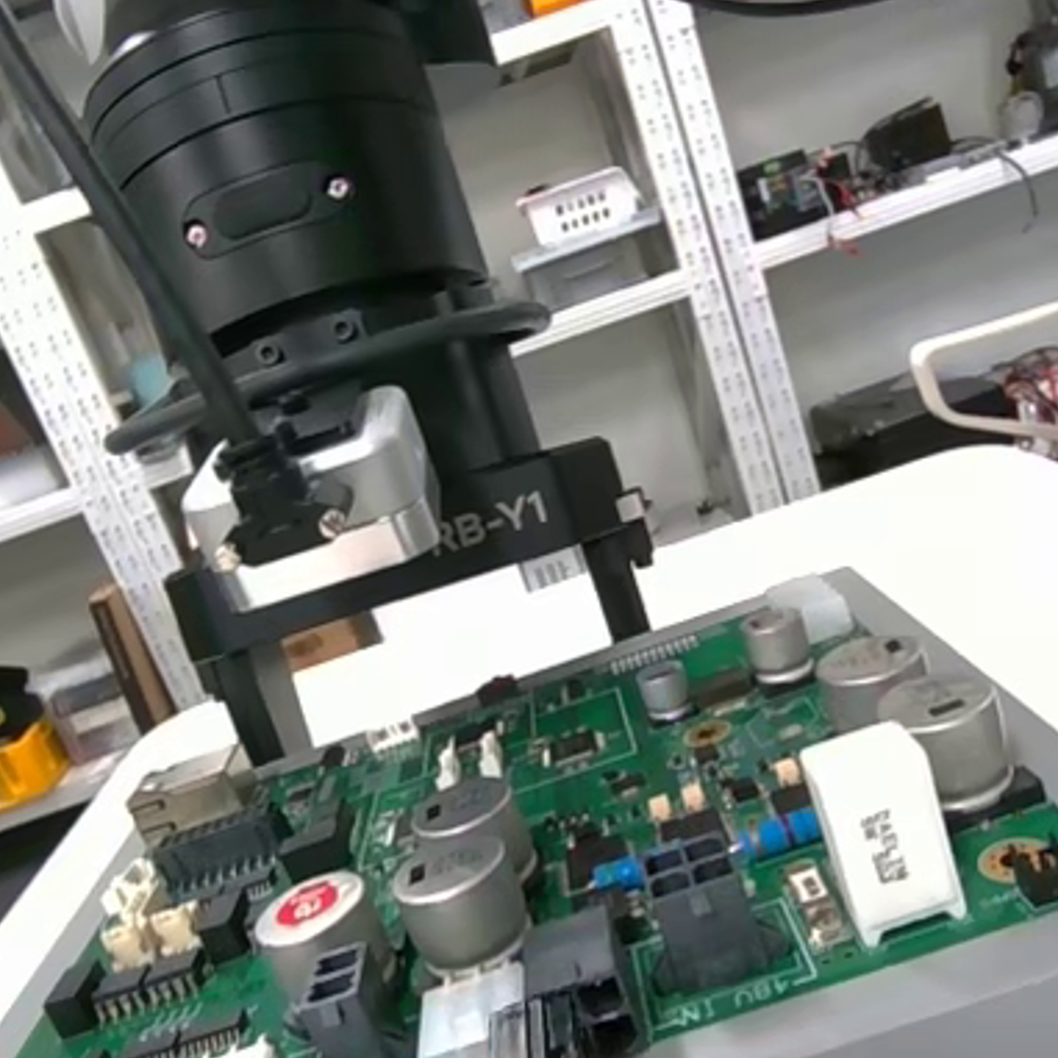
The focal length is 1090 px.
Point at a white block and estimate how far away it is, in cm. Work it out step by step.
Position in the image: (889, 848)
Endpoints: (856, 731), (912, 923)
Size in the image = √((912 − 856)² + (923 − 731)²) = 200 px
Real size ≈ 2.7 cm
Depth = focal length × real size ÷ size in the image = 1090 × 2.7 ÷ 200 = 14.7 cm
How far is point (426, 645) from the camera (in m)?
0.867
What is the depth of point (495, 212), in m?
2.594
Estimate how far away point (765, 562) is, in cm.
78.5
